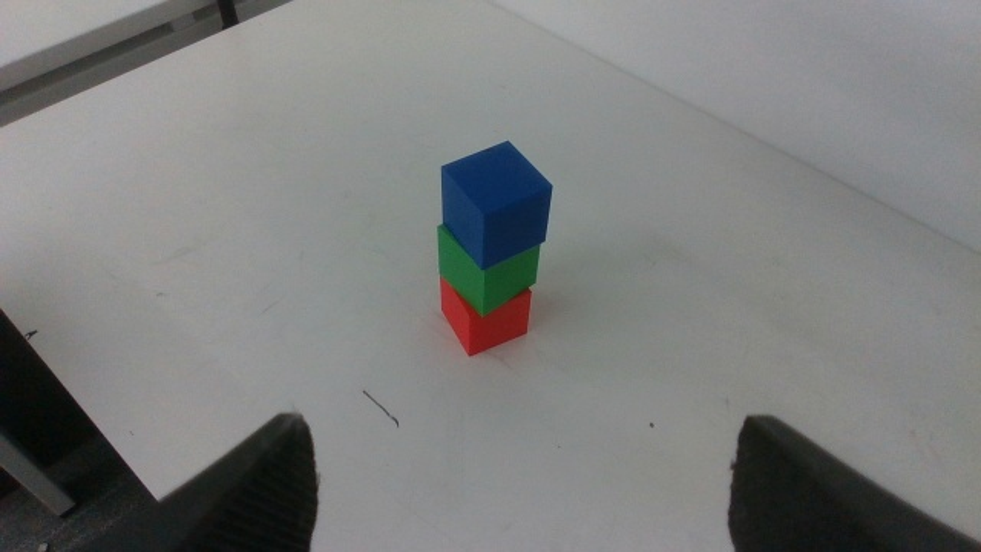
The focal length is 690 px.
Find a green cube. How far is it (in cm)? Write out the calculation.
Location: (488, 285)
Edges: (439, 265), (531, 285)
Span in the image = sqrt((531 - 439)**2 + (285 - 265)**2) = 94 px
True span ~ 6.4 cm
Depth = focal length * true span / span in the image = 690 * 6.4 / 94 = 47.0 cm
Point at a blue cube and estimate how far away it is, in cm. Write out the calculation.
Location: (495, 189)
Edges: (474, 153), (518, 251)
Span in the image = sqrt((518 - 474)**2 + (251 - 153)**2) = 107 px
True span ~ 6.5 cm
Depth = focal length * true span / span in the image = 690 * 6.5 / 107 = 41.9 cm
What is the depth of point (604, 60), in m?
0.778
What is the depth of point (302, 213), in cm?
59.9
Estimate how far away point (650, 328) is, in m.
0.540
